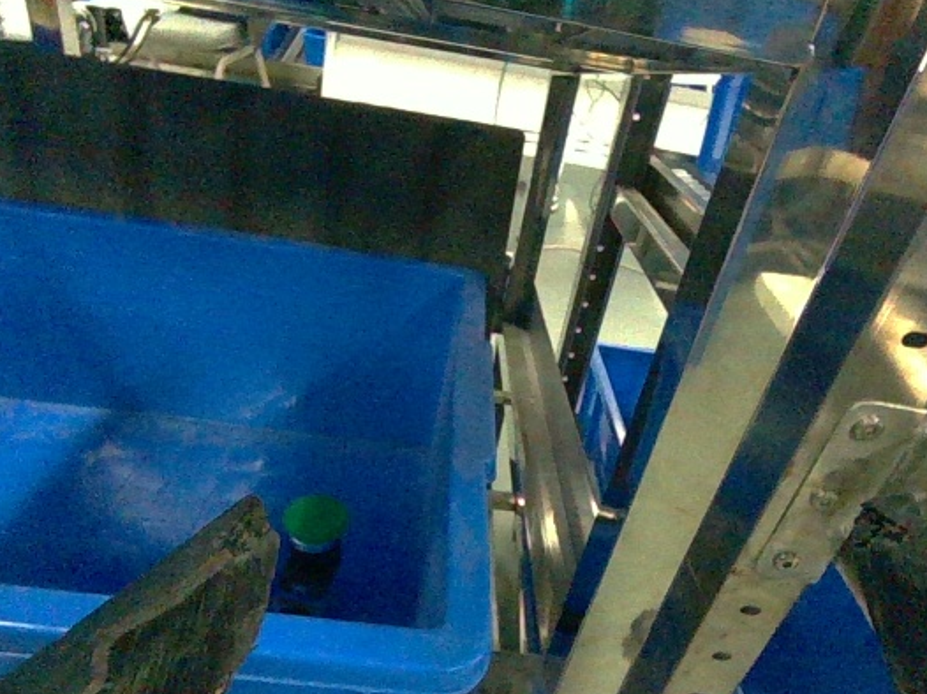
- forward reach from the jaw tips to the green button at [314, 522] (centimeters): 22.9
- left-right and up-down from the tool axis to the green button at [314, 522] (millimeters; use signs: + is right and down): [-120, 219]
